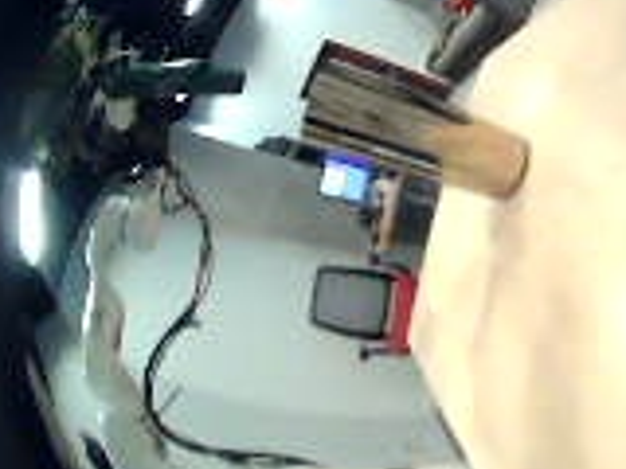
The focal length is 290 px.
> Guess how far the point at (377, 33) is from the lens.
346 centimetres
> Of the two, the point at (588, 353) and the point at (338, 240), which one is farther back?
the point at (338, 240)
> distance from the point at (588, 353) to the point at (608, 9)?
41 centimetres
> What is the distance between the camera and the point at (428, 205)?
221 centimetres
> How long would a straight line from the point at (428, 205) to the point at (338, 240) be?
73 centimetres
